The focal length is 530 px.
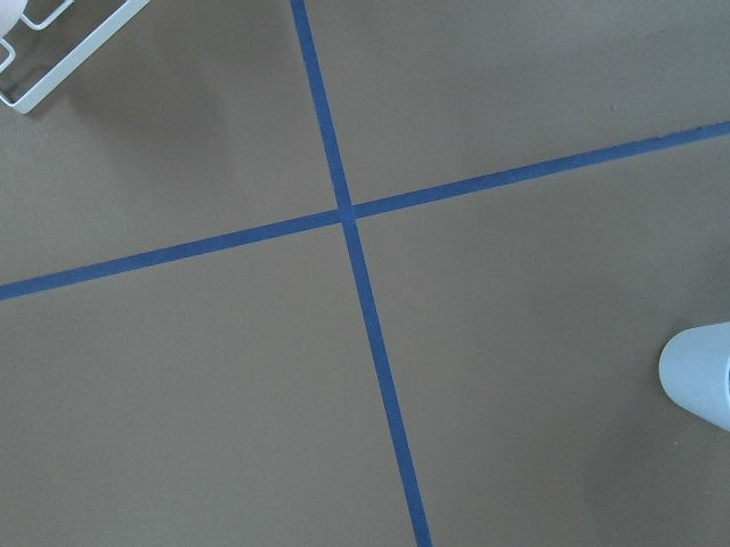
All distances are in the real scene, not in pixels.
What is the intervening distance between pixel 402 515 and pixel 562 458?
0.118m

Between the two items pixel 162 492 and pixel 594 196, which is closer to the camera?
pixel 162 492

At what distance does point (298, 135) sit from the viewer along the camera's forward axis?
376 millimetres

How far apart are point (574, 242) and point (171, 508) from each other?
0.332m

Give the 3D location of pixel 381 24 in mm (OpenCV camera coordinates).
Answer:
(11, -183, 384)

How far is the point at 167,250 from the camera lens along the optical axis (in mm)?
367

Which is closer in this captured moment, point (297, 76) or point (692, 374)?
point (692, 374)

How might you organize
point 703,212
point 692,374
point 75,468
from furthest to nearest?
1. point 703,212
2. point 75,468
3. point 692,374

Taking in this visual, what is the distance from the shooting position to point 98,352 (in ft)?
1.183

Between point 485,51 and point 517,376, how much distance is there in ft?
0.769

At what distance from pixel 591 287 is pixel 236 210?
256 millimetres

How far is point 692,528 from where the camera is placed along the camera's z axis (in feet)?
1.200

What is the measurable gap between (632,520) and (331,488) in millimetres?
209

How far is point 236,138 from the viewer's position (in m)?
0.375

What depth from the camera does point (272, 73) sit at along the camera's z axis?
0.379m

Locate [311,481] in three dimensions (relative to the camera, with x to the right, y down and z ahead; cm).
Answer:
(-3.6, 13.9, 35.9)

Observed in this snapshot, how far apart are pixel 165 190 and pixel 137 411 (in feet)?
0.501

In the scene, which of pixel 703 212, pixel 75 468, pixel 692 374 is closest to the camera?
pixel 692 374

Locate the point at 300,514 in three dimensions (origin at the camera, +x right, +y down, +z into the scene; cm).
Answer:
(-4.4, 16.1, 35.7)

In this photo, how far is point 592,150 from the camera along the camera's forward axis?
382 millimetres

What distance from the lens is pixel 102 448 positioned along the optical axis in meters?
0.356

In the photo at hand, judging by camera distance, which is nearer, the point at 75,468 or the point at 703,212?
the point at 75,468

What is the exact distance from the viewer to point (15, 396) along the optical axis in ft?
1.170
